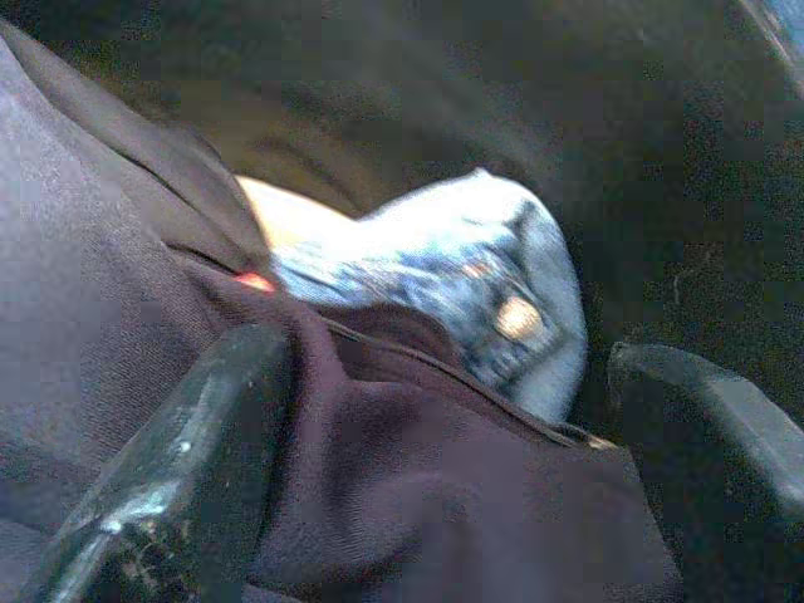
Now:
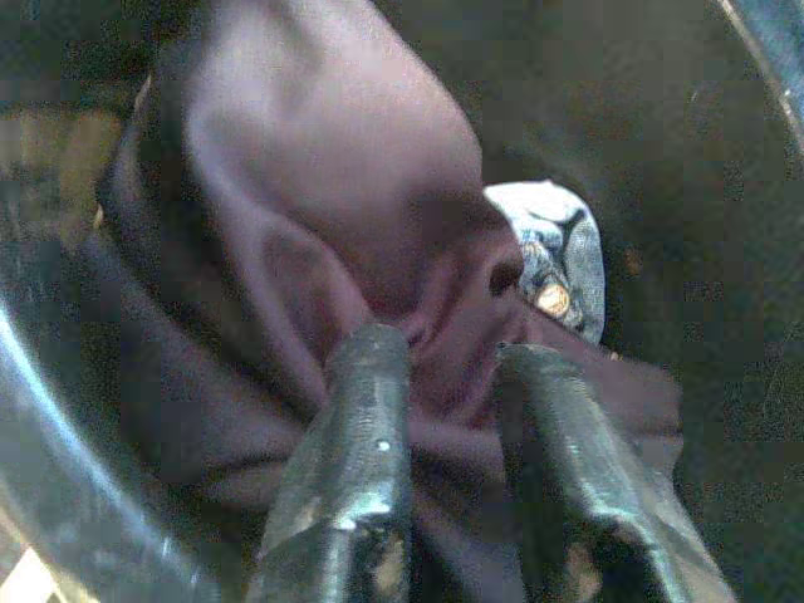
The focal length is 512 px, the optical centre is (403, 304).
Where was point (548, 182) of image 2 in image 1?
[479, 181]
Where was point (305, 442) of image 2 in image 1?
on the gripper
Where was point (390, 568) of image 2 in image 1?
on the gripper
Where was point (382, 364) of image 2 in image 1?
on the gripper
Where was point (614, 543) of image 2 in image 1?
on the gripper
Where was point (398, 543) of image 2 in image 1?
on the gripper
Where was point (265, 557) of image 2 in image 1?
on the gripper
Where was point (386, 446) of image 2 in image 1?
on the gripper
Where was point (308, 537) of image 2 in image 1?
on the gripper
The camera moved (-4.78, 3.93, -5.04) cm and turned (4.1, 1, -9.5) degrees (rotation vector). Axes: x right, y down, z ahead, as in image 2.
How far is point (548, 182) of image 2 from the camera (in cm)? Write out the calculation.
Same point in image 1: (479, 181)
Lens distortion: small
Corrected for the turn = (479, 181) rotated by (-4.1, -1, 9.5) degrees = (485, 232)
Parallax in x = 485 − 548 = -63 px
Pixels from centre = 485 − 403 = 82 px
Depth = (focal length × move right − pixels from centre × move ahead) / parallax = (512 × (-4.78) − 82 × (-5.04)) / (-63) = (-2447.36 − (-413.28)) / (-63) = -2034.08 / (-63) = 32.3 cm
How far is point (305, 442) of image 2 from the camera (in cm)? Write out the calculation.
Same point in image 1: it moves with the camera, so can't triangulate
Estimated depth ≈ 6.6 cm
